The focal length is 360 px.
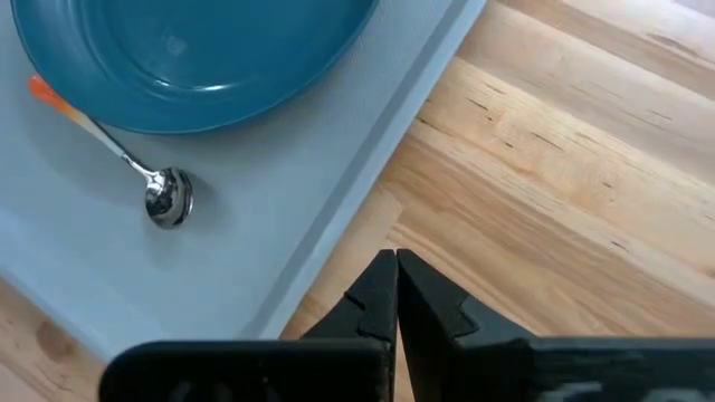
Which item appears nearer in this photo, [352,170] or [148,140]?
[352,170]

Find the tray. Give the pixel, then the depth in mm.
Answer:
(263,229), 224 mm

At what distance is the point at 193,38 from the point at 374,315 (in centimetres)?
24.8

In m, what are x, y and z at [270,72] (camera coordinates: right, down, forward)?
(-0.059, -0.080, 0.226)

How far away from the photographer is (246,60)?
0.763 feet

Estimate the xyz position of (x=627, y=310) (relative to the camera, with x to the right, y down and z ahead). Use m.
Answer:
(0.140, 0.059, 0.191)

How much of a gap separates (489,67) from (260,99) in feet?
0.46

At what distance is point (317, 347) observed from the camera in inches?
1.36

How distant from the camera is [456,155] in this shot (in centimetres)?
21.6

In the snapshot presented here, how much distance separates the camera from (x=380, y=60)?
230 mm

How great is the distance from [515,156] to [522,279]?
70 mm

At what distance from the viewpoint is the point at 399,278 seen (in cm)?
8.5

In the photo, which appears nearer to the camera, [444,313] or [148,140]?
[444,313]

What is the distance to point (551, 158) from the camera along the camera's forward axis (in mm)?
209

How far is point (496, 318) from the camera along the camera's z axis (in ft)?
0.21

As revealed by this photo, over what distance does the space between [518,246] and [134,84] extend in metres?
0.26

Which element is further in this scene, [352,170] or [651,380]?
[352,170]

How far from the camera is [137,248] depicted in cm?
23.1
